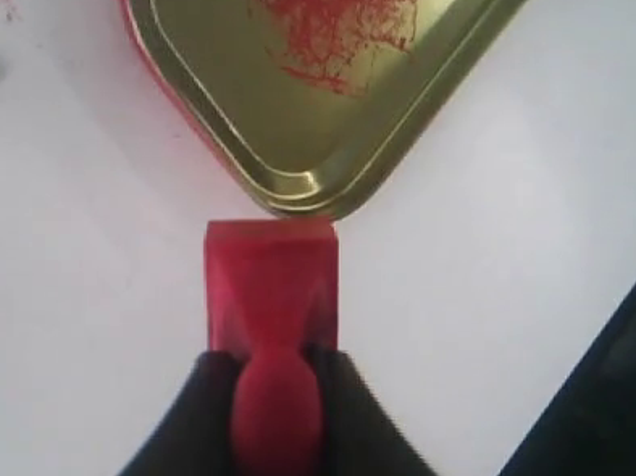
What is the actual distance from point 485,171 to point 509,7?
0.147 ft

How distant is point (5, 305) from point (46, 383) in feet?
0.059

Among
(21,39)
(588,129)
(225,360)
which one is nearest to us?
(225,360)

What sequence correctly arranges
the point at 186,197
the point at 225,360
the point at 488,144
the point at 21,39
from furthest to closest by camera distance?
the point at 488,144 → the point at 186,197 → the point at 21,39 → the point at 225,360

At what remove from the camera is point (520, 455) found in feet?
0.944

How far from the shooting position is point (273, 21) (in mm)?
165

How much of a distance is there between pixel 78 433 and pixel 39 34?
76mm

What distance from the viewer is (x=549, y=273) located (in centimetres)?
25.8

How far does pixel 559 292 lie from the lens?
0.265m

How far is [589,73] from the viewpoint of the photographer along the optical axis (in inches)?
9.79

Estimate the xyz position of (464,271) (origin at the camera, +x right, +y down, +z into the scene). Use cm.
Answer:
(4.1, 0.9, 22.9)

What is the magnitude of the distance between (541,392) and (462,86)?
11.5cm

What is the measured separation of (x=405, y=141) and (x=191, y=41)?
0.061 meters

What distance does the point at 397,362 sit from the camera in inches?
8.56

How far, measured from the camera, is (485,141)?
0.222m

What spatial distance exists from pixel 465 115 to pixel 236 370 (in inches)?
5.04

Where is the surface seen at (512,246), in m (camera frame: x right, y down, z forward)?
(0.057, 0.002, 0.241)

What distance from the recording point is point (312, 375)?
0.338ft

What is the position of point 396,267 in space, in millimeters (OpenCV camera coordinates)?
(20, 7, 208)

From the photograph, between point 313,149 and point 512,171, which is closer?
point 313,149

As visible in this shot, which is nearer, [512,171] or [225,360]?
[225,360]

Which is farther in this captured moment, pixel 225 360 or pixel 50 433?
pixel 50 433

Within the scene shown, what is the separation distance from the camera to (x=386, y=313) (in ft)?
0.689
